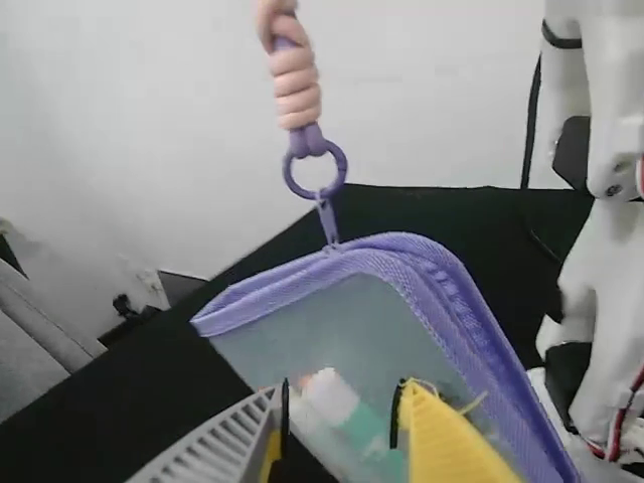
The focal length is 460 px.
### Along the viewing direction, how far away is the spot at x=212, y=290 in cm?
55.1 cm

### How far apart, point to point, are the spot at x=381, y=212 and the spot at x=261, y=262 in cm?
17.1 cm

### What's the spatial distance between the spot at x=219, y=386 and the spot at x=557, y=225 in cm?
38.0 cm

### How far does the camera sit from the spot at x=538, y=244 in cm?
47.2 cm

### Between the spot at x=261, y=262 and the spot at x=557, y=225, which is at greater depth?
the spot at x=261, y=262

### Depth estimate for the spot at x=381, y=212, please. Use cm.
60.3 cm

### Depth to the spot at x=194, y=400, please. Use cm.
41.5 cm

